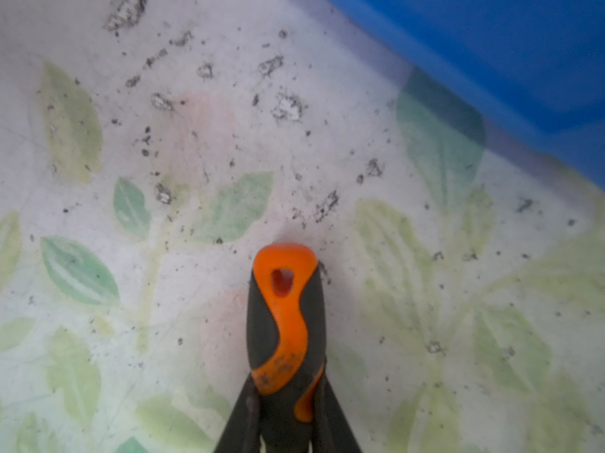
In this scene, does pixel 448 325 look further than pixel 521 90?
Yes

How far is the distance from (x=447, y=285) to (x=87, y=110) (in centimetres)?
15.1

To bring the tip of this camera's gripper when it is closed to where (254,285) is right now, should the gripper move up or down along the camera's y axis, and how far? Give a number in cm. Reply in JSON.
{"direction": "up", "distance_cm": 3.7}

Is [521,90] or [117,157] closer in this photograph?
[521,90]

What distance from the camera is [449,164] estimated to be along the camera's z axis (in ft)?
0.318

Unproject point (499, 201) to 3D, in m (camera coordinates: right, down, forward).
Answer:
(0.071, -0.008, 0.097)

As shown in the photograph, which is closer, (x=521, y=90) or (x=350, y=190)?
(x=521, y=90)

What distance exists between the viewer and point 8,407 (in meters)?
0.096

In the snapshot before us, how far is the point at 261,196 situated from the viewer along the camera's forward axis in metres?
0.096

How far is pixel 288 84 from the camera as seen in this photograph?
96 mm

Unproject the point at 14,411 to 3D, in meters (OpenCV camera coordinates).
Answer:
(-0.122, 0.073, 0.096)

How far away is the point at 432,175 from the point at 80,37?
0.142 m

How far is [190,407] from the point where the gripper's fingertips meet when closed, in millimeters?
41

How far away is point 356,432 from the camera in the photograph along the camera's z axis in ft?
0.320

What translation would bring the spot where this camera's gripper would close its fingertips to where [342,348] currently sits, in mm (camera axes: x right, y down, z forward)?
(22, -10, 5)

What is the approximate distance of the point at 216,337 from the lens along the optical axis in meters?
0.097

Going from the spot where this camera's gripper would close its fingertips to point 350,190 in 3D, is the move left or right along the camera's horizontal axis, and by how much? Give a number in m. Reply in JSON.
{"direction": "right", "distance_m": 0.025}

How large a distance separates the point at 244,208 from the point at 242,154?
0.019m

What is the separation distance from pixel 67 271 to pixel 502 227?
0.168 m

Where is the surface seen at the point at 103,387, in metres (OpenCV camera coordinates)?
(-0.082, 0.062, 0.096)

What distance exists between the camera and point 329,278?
97 millimetres

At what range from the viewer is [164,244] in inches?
3.78

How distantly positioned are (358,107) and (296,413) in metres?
0.097

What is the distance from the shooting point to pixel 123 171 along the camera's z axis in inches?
3.77

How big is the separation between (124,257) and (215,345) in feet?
0.160
